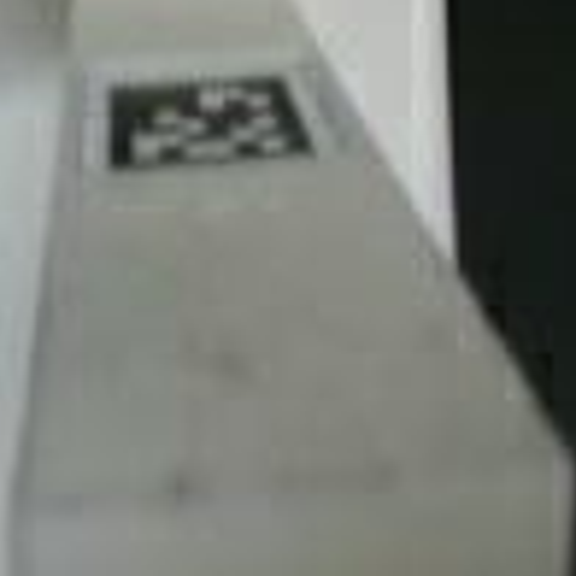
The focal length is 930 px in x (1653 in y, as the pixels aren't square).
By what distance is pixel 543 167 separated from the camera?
19.5 cm

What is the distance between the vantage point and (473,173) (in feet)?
0.630

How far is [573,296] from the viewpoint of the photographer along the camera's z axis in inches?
7.88

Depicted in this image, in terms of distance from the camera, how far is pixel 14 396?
181mm

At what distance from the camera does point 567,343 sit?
0.661 feet

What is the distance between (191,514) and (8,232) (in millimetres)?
126

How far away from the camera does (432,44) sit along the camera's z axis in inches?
6.15

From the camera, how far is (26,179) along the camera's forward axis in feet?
0.572

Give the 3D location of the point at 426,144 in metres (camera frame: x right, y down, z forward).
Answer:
(0.023, -0.014, 0.159)

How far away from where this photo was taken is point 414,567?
0.063 metres

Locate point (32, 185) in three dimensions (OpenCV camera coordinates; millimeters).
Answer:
(-49, -11, 175)

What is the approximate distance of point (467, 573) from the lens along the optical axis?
64mm

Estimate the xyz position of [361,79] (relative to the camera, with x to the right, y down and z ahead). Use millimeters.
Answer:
(12, -20, 155)
